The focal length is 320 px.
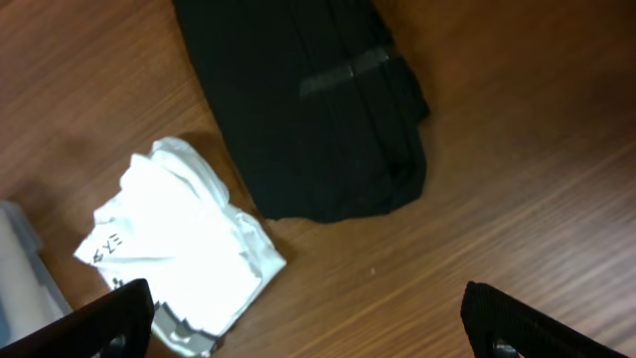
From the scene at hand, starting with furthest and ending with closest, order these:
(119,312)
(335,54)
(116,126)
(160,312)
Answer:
(116,126)
(160,312)
(335,54)
(119,312)

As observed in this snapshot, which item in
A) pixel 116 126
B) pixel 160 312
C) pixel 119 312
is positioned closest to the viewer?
pixel 119 312

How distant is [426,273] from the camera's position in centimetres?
30.3

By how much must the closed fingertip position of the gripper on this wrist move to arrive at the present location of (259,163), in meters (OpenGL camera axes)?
(-0.050, 0.048, -0.202)

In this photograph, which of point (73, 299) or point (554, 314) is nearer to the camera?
point (554, 314)

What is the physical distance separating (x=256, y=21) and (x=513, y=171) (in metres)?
0.270

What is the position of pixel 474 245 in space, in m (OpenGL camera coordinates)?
(0.148, -0.062, -0.298)

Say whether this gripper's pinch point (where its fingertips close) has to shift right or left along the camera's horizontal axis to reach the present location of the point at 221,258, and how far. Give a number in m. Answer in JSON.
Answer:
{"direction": "left", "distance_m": 0.086}

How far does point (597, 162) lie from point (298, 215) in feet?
0.891

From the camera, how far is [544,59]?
29.2cm

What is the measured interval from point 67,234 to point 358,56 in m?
0.366

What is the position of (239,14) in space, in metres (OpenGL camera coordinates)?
(-0.068, 0.148, -0.291)

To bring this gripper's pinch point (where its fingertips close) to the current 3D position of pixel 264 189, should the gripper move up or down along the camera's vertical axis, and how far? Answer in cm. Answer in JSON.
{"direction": "up", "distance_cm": 2.4}

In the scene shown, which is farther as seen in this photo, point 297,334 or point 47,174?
point 47,174

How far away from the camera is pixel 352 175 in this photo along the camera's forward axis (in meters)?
0.280

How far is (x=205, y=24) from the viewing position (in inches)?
11.75

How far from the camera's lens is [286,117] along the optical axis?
0.286m

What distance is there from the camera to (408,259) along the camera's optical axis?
1.002 ft

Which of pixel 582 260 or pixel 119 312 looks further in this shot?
pixel 582 260

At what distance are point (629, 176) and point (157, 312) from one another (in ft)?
1.458

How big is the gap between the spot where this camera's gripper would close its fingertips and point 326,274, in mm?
230

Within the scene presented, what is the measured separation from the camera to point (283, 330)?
322 mm

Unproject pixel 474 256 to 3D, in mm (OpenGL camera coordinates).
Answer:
(148, -72, -297)

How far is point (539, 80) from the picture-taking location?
29.2 centimetres

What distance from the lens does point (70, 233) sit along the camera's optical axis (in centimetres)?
35.8

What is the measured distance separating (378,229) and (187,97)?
0.786 feet
